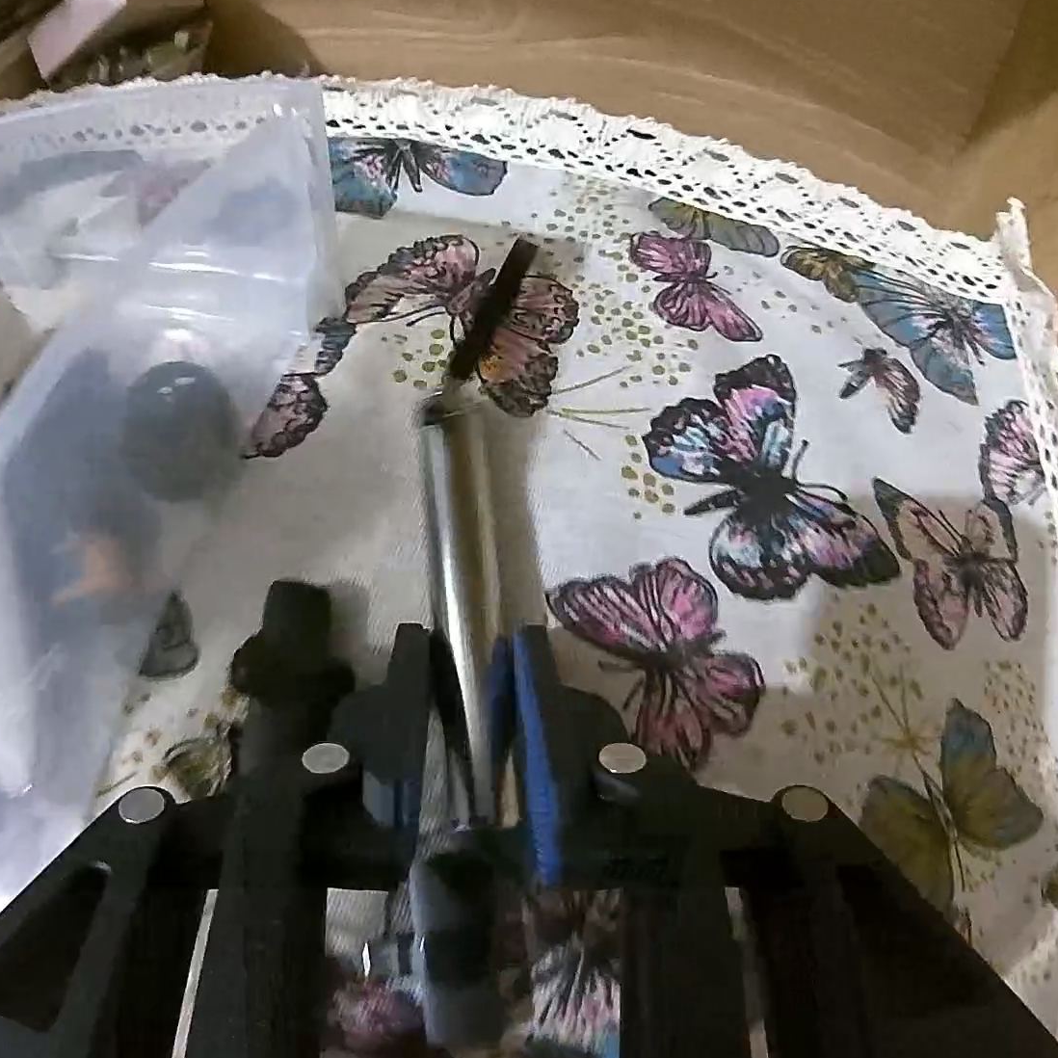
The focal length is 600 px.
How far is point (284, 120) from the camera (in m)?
0.108
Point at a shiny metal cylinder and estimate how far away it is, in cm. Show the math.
Location: (462, 529)
Endpoints: (432, 605), (500, 600)
Span in pixels = sqrt((500 - 432)^2 + (605 - 600)^2) = 68 px
True span: about 1.4 cm
Depth = focal length * true span / span in pixels = 600 * 1.4 / 68 = 12.4 cm
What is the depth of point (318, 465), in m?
0.146
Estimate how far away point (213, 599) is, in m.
0.128
